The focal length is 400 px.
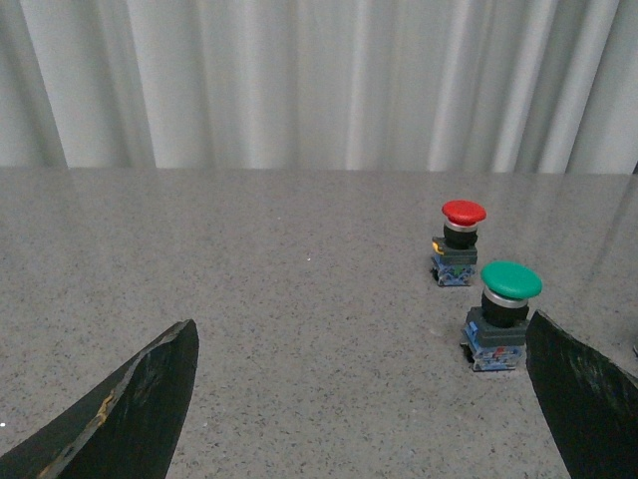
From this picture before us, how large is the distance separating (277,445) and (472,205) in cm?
25.6

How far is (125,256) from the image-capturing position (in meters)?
0.420

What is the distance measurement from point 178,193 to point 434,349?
424mm

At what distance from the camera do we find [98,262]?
1.338ft

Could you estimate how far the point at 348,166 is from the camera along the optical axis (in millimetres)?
663

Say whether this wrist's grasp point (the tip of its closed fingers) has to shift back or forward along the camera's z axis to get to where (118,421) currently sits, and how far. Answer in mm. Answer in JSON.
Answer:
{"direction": "back", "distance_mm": 36}

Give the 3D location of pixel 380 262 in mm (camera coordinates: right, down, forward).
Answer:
(64, 18, 414)

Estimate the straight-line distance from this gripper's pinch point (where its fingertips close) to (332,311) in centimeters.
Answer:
24.6

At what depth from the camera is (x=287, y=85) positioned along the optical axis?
61.2 cm

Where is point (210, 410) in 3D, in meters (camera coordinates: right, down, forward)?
(-0.070, 0.107, 0.256)

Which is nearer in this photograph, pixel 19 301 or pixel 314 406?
pixel 314 406

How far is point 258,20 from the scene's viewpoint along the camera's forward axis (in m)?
0.560

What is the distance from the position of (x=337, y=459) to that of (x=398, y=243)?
267mm

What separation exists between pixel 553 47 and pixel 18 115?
850 millimetres

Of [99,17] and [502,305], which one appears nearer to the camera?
[502,305]

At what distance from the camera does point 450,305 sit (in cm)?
35.4

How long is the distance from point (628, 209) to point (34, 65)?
0.908 meters

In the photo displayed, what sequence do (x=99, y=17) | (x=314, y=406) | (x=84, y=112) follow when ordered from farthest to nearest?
(x=84, y=112), (x=99, y=17), (x=314, y=406)

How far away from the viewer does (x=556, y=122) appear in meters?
0.638

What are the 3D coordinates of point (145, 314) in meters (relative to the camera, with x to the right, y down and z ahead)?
(-0.148, 0.059, 0.338)

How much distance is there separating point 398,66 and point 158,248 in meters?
0.439

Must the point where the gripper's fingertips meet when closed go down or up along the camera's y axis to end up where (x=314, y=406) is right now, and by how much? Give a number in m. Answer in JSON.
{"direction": "down", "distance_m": 0.087}

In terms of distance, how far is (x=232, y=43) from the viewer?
1.920 feet

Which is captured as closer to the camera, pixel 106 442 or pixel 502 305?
pixel 106 442

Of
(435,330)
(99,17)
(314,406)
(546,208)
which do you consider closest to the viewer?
(314,406)

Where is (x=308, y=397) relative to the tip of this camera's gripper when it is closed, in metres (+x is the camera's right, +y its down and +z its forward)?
(-0.017, 0.083, 0.164)

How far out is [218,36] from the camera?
0.587 m
